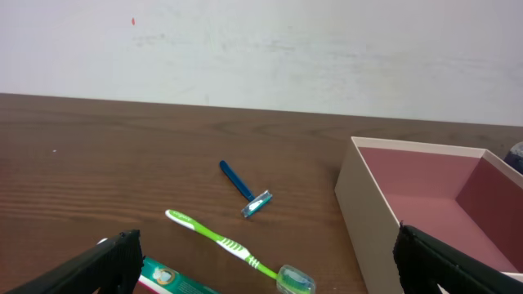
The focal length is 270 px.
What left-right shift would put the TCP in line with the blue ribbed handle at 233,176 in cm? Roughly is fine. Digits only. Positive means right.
-4
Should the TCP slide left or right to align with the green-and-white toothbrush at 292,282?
right
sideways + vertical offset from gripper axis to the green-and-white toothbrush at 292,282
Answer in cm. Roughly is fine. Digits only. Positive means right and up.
[3, -14]
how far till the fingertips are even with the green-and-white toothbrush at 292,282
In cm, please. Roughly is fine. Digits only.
9
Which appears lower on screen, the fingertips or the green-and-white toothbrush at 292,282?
the green-and-white toothbrush at 292,282
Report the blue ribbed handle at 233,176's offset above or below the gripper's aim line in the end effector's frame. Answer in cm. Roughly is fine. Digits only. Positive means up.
-13
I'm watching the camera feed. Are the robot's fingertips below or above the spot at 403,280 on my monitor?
above
